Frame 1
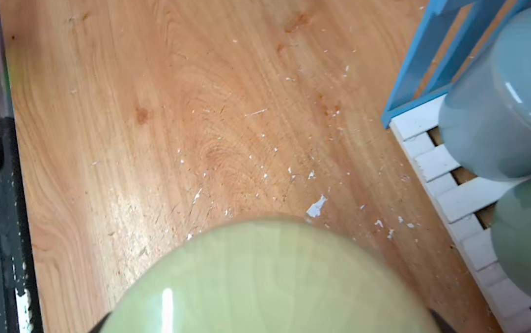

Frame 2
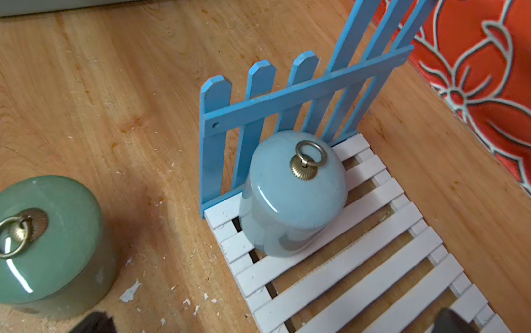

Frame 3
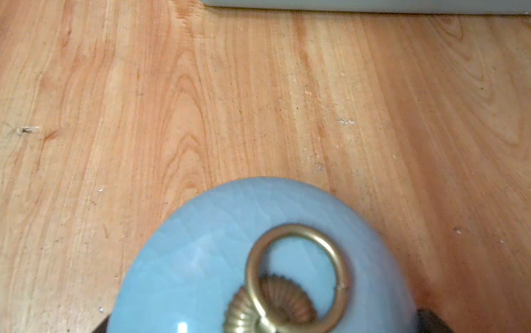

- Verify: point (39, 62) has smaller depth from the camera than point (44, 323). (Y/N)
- N
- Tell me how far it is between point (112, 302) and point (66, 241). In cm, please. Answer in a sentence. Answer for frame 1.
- Going straight from point (112, 302) to point (66, 241) covers 6.4 centimeters.
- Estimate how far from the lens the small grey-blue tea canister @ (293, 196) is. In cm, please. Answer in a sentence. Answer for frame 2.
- The small grey-blue tea canister @ (293, 196) has a depth from the camera of 24.9 centimeters.
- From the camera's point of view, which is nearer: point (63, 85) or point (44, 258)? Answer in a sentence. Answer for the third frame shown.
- From the camera's viewpoint, the closer of point (63, 85) and point (44, 258) is point (44, 258).
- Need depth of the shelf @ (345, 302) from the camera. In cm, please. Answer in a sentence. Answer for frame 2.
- From where the picture was taken, the shelf @ (345, 302) is about 31.6 centimeters away.
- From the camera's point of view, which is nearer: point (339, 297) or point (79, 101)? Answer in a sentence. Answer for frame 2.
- Depth-wise, of point (339, 297) and point (79, 101), the nearer is point (339, 297).
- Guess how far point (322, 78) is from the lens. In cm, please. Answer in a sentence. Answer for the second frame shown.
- The camera depth at point (322, 78) is 26.0 centimeters.
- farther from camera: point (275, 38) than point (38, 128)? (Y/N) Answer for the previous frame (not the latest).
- Y
